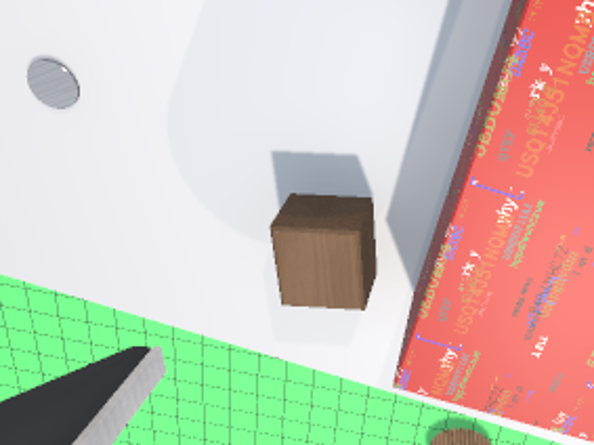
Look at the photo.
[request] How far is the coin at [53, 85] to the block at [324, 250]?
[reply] ~11.6 cm
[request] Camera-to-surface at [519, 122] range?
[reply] 16.7 cm, roughly.
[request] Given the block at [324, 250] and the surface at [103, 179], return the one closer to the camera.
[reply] The closer one is the block at [324, 250].
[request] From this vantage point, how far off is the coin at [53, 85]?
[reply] Looks like 27.1 cm.
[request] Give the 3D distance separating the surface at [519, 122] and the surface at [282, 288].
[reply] About 12.1 cm.
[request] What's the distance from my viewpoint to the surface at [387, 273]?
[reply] It's roughly 27.4 cm from the lens.
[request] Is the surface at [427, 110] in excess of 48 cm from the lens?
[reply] nope
